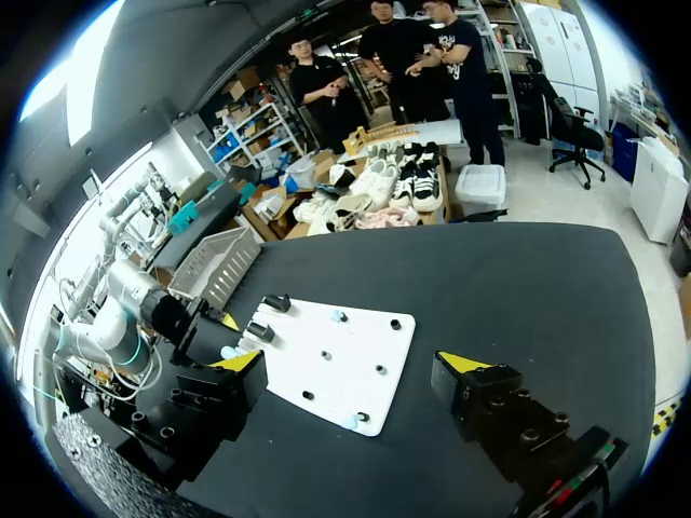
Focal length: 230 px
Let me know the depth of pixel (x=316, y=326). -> 0.335 m
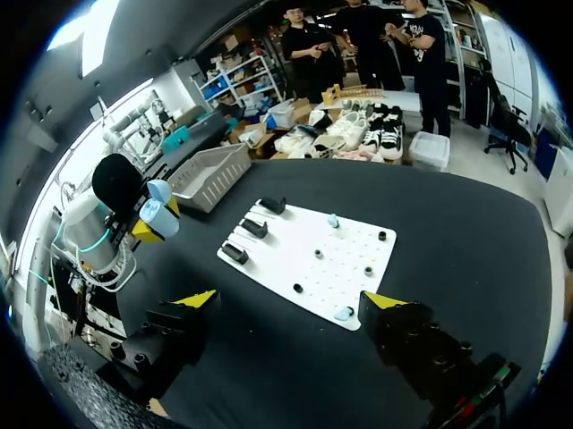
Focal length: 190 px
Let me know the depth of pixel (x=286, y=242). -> 0.323 m
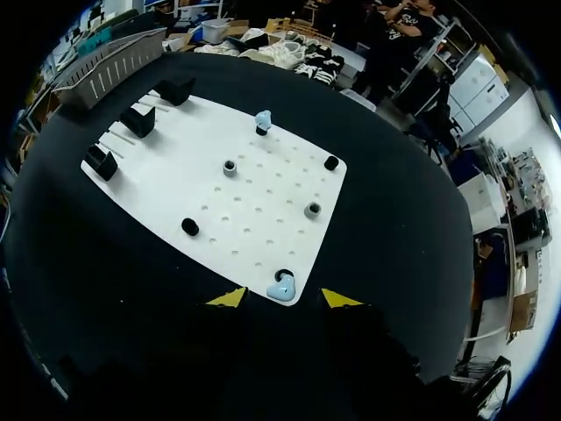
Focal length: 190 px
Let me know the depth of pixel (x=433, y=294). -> 0.180 m
